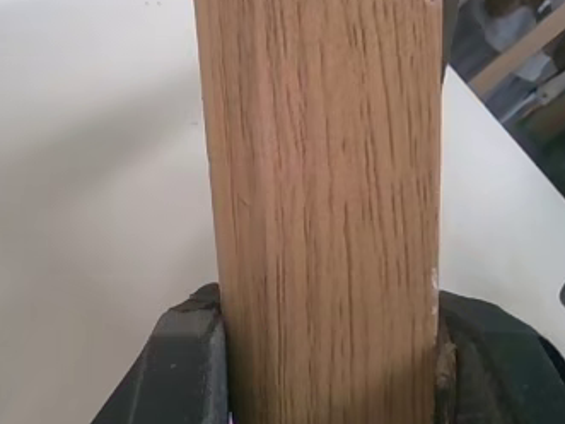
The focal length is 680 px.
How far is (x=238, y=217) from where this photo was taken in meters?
0.084

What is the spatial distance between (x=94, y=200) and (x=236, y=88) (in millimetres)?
176

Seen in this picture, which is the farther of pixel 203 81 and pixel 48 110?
pixel 48 110

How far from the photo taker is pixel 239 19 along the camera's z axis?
8.3cm

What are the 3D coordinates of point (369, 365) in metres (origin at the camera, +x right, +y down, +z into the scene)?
(0.010, 0.018, 0.081)

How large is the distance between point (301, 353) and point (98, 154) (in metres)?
0.198

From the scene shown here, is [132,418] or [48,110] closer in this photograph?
[132,418]

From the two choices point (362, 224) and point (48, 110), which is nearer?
point (362, 224)

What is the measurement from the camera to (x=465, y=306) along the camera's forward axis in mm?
89

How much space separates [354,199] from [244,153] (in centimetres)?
1.4

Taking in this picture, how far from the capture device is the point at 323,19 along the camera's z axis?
0.267ft

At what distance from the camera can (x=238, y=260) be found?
84 millimetres

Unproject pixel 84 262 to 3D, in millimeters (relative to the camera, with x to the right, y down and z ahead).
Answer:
(-68, 17, 230)

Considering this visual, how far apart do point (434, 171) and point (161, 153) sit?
0.214m

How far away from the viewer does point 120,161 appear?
10.51 inches

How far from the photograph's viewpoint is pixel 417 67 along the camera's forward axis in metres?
0.083

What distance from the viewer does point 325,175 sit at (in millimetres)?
81

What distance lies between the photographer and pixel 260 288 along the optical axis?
0.269 ft

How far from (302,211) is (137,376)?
2.7 centimetres

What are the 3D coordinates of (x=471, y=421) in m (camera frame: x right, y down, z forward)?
(0.021, 0.024, 0.075)
